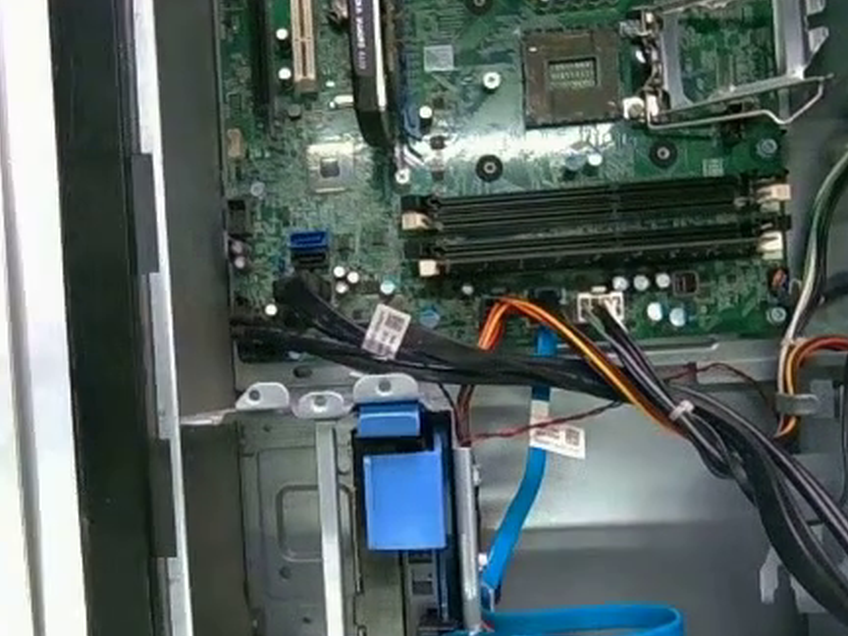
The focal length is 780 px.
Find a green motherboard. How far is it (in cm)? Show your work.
Position in the image: (507, 159)
Opposite edges: (224, 126), (778, 126)
Size in the image = 778 - 224 = 554 px
Real size ~ 24.4 cm
Distance = focal length * real size / size in the image = 780 * 24.4 / 554 = 34.4 cm
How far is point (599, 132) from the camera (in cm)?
34.2
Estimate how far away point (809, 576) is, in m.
0.24
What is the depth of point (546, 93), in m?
0.34
